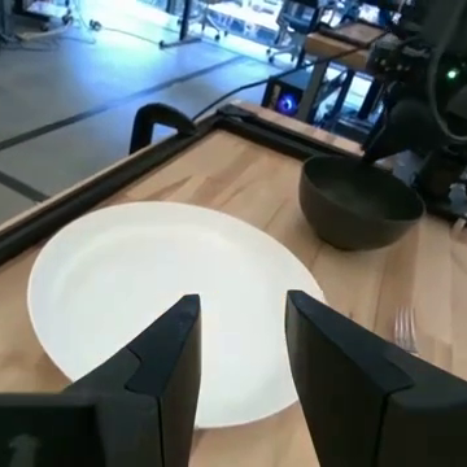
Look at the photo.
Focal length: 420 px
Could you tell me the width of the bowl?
14.2 cm
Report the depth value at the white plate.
40.8 cm
